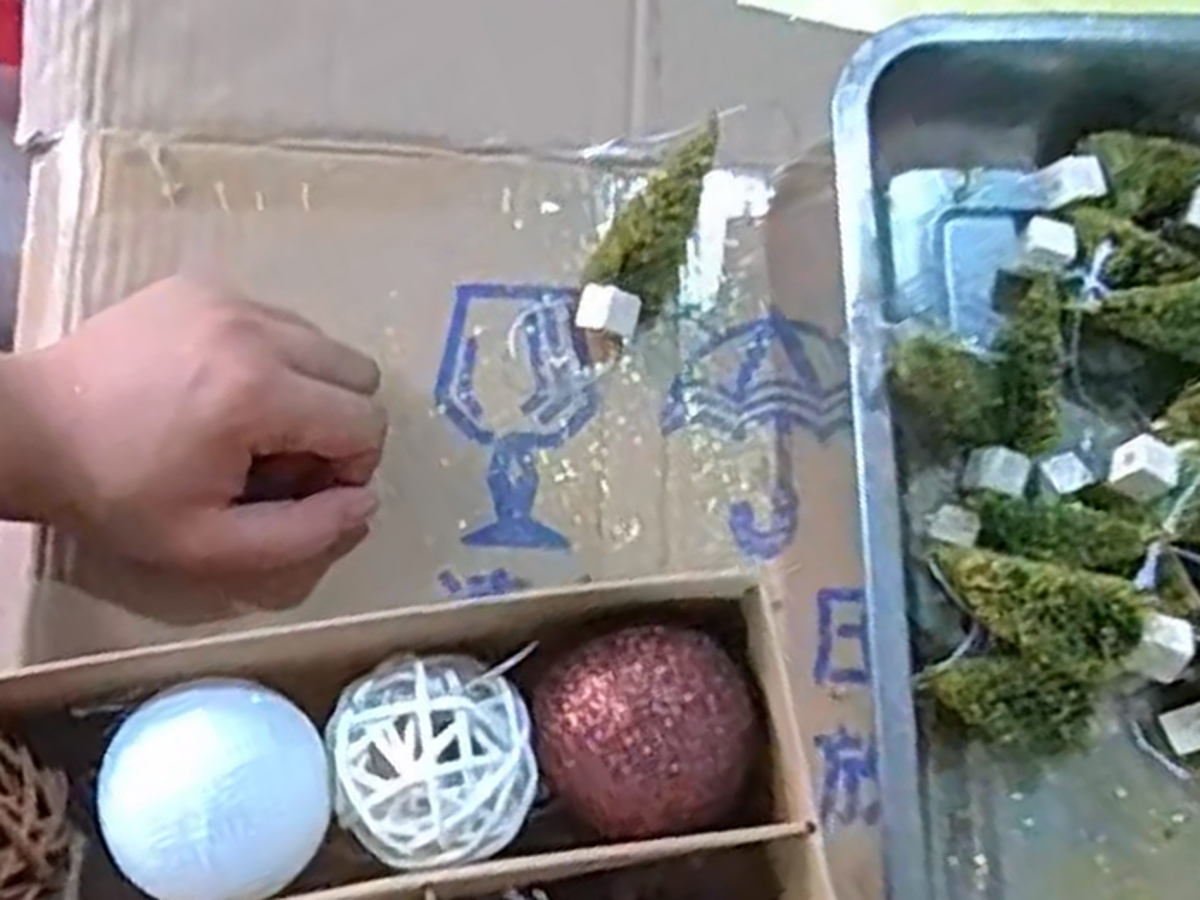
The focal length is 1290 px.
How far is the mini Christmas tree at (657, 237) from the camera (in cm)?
46.3
